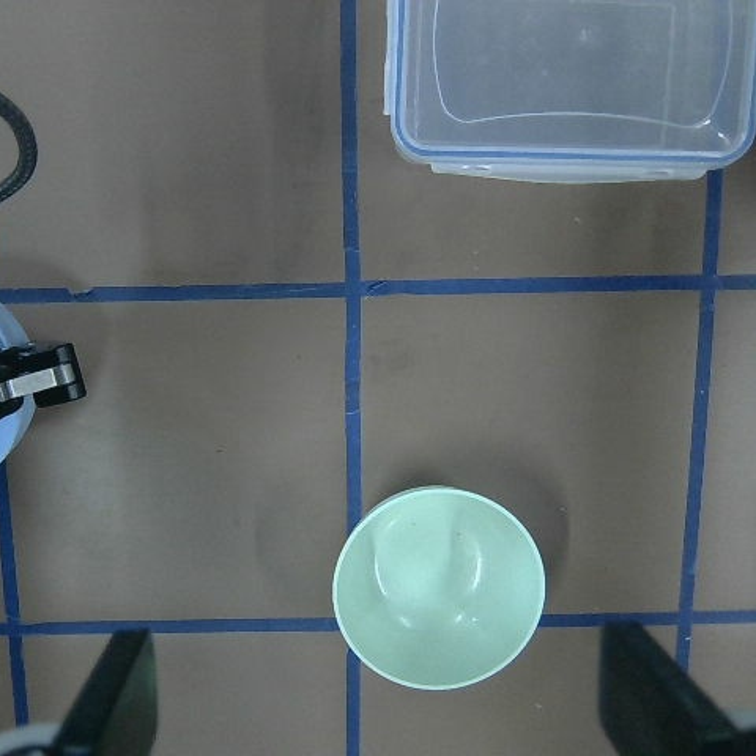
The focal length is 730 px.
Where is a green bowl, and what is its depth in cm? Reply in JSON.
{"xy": [438, 581], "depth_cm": 51.6}
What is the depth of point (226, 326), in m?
0.494
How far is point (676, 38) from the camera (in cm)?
39.6
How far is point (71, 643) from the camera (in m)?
0.530
